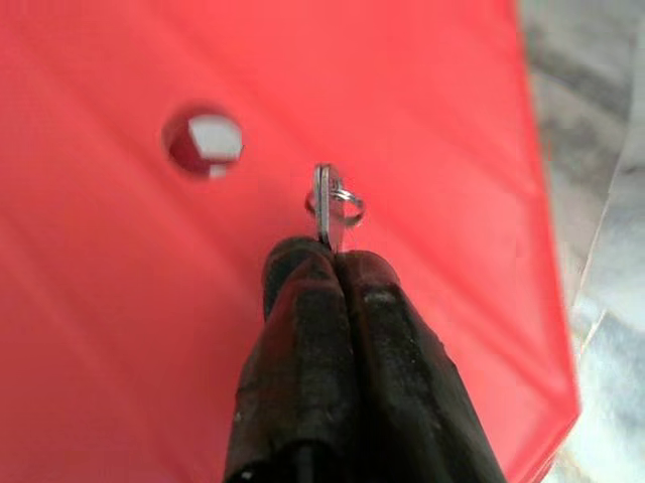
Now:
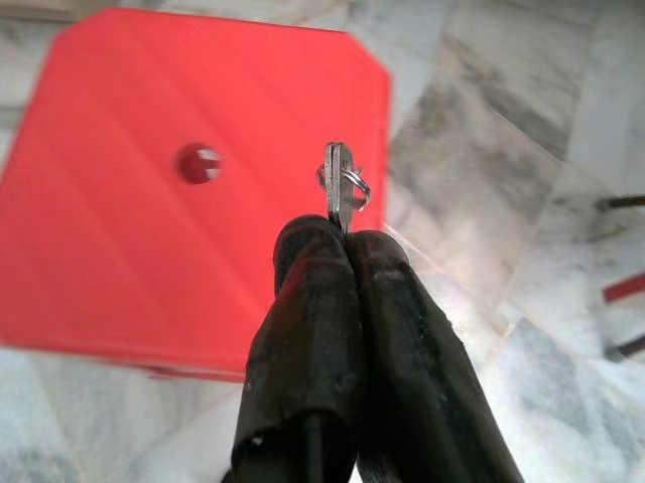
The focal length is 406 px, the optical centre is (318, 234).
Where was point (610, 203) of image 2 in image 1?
out of view
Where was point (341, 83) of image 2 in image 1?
out of view
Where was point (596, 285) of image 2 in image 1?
out of view
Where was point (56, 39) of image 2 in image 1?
out of view
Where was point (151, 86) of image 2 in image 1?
out of view
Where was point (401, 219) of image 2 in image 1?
hidden
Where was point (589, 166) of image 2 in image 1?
out of view
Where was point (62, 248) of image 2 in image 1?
out of view
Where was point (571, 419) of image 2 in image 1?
out of view
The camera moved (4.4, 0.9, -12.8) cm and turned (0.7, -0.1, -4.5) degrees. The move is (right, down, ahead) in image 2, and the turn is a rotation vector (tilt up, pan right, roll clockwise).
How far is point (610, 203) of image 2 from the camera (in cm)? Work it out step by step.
Same point in image 1: out of view, so can't triangulate
Estimated depth ≈ 78.1 cm
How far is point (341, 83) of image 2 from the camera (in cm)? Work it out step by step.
Same point in image 1: out of view, so can't triangulate
Estimated depth ≈ 30.5 cm
